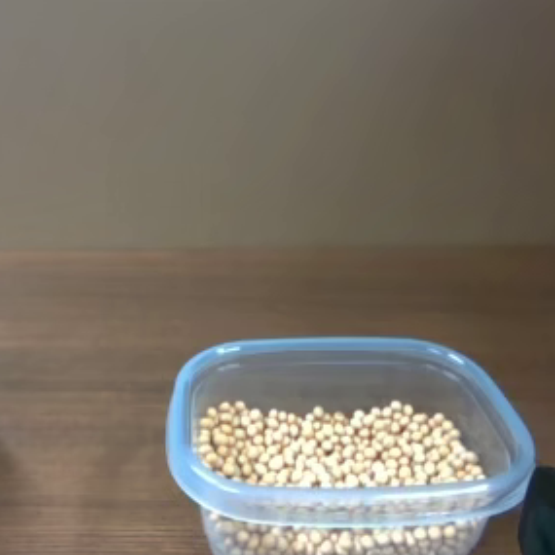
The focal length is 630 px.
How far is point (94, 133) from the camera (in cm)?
58.5
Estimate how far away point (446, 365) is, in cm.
33.3
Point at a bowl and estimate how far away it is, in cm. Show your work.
Pixel: (316, 536)
Edge pixels: (168, 460), (534, 460)
Apparent span = 534 - 168 = 366 px
Physical span ≈ 15.3 cm
Depth = focal length × physical span / apparent span = 630 × 15.3 / 366 = 26.3 cm
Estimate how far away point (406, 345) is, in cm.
34.3
